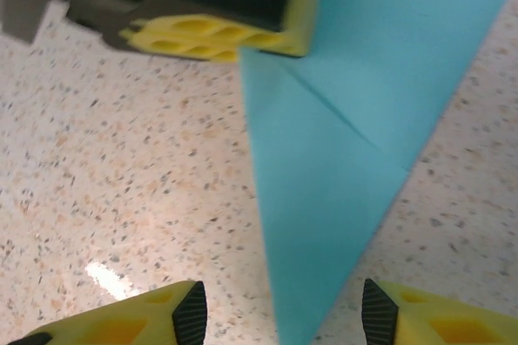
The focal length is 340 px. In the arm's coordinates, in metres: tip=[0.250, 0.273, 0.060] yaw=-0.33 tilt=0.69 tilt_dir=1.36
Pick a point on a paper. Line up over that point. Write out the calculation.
Paper: pixel (343, 118)
Where the gripper would land: (296, 281)
Error right in the picture ≈ 0.022 m
Error up in the picture ≈ 0.068 m
Picture right, in the arm's axes = (cos(yaw), sin(yaw)) = (cos(-0.33), sin(-0.33)) = (0.946, -0.324)
Picture up, in the arm's axes = (-sin(yaw), cos(yaw)) = (0.324, 0.946)
Move = error right · picture right + error up · picture up = 0.022 · (0.946, -0.324) + 0.068 · (0.324, 0.946) = (0.043, 0.057) m
Goal = tip + move = (0.250, 0.273) + (0.043, 0.057) = (0.293, 0.330) m
Length of the move = √(0.043² + 0.057²) = 0.071 m
Lined up before moving (within 0.02 m)? 0.071 ≥ 0.02, so no
